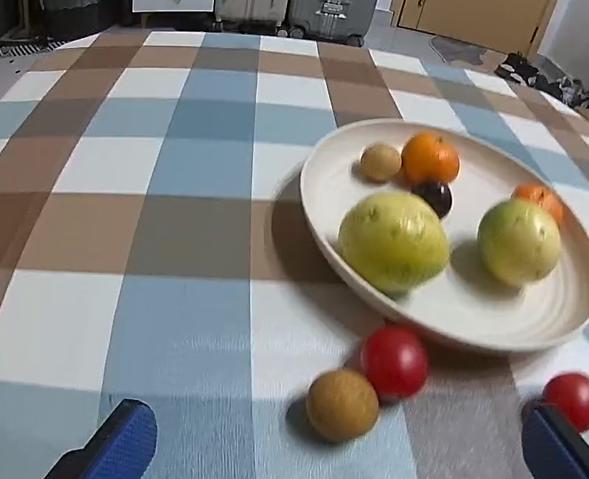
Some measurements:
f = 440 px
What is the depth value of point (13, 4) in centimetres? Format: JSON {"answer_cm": 201.2}
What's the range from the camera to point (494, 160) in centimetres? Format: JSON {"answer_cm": 38.4}
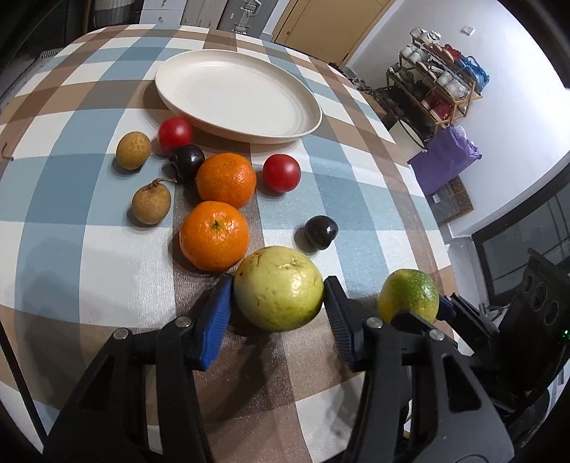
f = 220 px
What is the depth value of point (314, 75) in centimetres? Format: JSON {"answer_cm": 47.1}
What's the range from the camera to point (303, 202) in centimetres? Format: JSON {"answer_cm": 24.0}
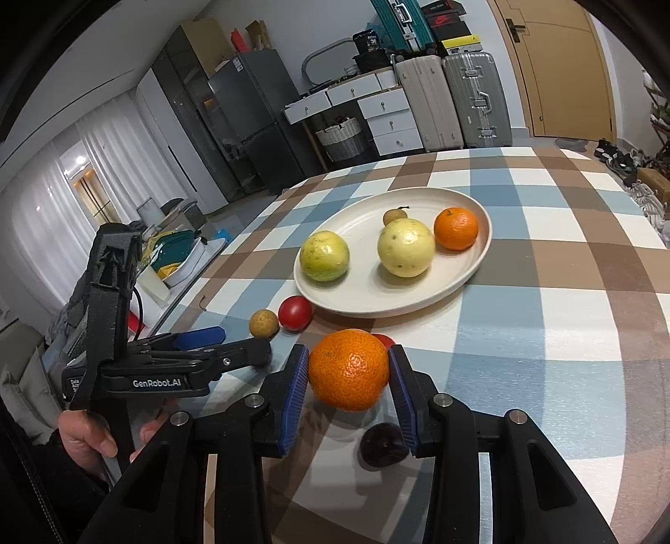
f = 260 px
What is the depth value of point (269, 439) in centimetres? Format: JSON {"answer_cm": 6.4}
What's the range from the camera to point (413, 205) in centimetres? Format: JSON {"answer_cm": 33.3}
